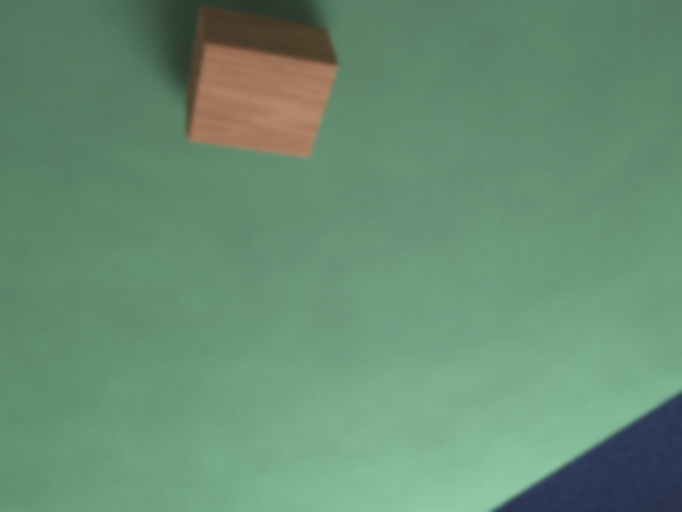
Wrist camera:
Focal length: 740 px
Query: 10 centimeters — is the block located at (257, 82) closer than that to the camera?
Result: No
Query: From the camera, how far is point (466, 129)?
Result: I'd estimate 37.5 centimeters.
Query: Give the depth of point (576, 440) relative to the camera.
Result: Roughly 60.3 centimeters from the viewpoint.
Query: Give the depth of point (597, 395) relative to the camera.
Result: Its depth is about 56.2 centimeters.
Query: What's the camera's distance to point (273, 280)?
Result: 42.1 centimeters.
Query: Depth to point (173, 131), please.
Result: About 34.5 centimeters.
